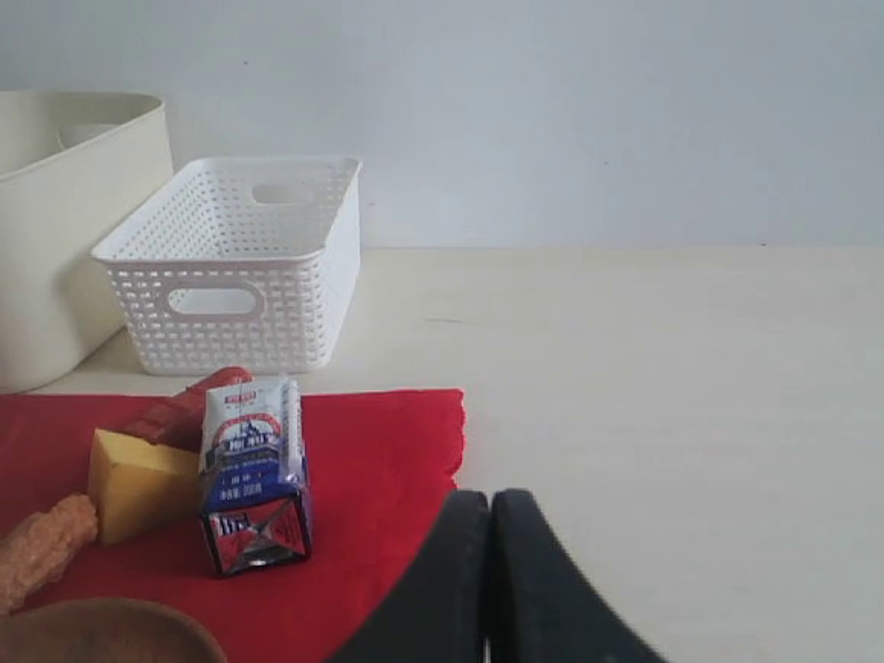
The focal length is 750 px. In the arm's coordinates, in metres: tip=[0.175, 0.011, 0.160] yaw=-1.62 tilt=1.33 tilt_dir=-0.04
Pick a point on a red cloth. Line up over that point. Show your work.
Red cloth: pixel (384, 450)
Going straight down, the gripper lands: below the image
Error right in the image ≈ -0.062 m
Error up in the image ≈ 0.240 m
Image right, in the arm's axes = (cos(yaw), sin(yaw)) = (cos(-1.62), sin(-1.62)) = (-0.049, -0.999)
Image up, in the arm's axes = (-sin(yaw), cos(yaw)) = (0.999, -0.049)
Move = error right × image right + error up × image up = -0.062 × (-0.049, -0.999) + 0.240 × (0.999, -0.049) = (0.243, 0.050) m
Goal = tip + move = (0.175, 0.011) + (0.243, 0.050) = (0.418, 0.061) m
Distance to move = √(0.243² + 0.050²) = 0.248 m
Lined up before moving (within 0.02 m)? 0.248 ≥ 0.02, so no
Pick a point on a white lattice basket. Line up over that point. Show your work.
White lattice basket: pixel (232, 267)
Going straight down, the gripper lands: below the image
Error right in the image ≈ -0.160 m
Error up in the image ≈ 0.334 m
Image right, in the arm's axes = (cos(yaw), sin(yaw)) = (cos(-1.62), sin(-1.62)) = (-0.049, -0.999)
Image up, in the arm's axes = (-sin(yaw), cos(yaw)) = (0.999, -0.049)
Move = error right × image right + error up × image up = -0.160 × (-0.049, -0.999) + 0.334 × (0.999, -0.049) = (0.342, 0.143) m
Goal = tip + move = (0.175, 0.011) + (0.342, 0.143) = (0.517, 0.154) m
Distance to move = √(0.342² + 0.143²) = 0.371 m
Lined up before moving (within 0.02 m)? 0.371 ≥ 0.02, so no
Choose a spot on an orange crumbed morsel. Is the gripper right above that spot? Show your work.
Orange crumbed morsel: pixel (38, 549)
Going straight down, the gripper lands: below the image
Error right in the image ≈ -0.208 m
Error up in the image ≈ 0.152 m
Image right, in the arm's axes = (cos(yaw), sin(yaw)) = (cos(-1.62), sin(-1.62)) = (-0.049, -0.999)
Image up, in the arm's axes = (-sin(yaw), cos(yaw)) = (0.999, -0.049)
Move = error right × image right + error up × image up = -0.208 × (-0.049, -0.999) + 0.152 × (0.999, -0.049) = (0.162, 0.200) m
Goal = tip + move = (0.175, 0.011) + (0.162, 0.200) = (0.337, 0.211) m
Distance to move = √(0.162² + 0.200²) = 0.257 m
Lined up (within 0.02 m)? 0.257 ≥ 0.02, so no
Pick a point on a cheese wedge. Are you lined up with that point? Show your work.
Cheese wedge: pixel (144, 488)
Going straight down, the gripper lands: below the image
Error right in the image ≈ -0.176 m
Error up in the image ≈ 0.191 m
Image right, in the arm's axes = (cos(yaw), sin(yaw)) = (cos(-1.62), sin(-1.62)) = (-0.049, -0.999)
Image up, in the arm's axes = (-sin(yaw), cos(yaw)) = (0.999, -0.049)
Move = error right × image right + error up × image up = -0.176 × (-0.049, -0.999) + 0.191 × (0.999, -0.049) = (0.199, 0.166) m
Goal = tip + move = (0.175, 0.011) + (0.199, 0.166) = (0.374, 0.177) m
Distance to move = √(0.199² + 0.166²) = 0.259 m
Lined up (within 0.02 m)? 0.259 ≥ 0.02, so no
